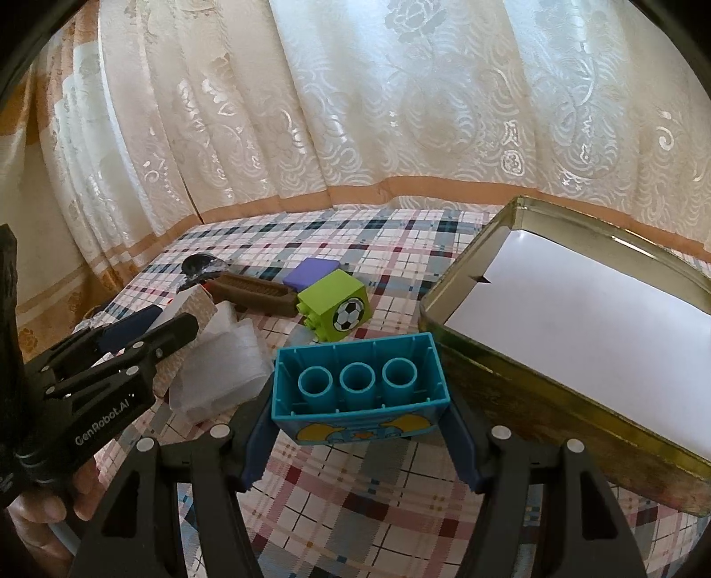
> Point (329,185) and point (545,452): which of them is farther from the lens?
Point (329,185)
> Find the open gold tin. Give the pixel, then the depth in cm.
(525,382), 9.4cm
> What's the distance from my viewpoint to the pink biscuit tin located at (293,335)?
The camera can't see the pink biscuit tin from here.
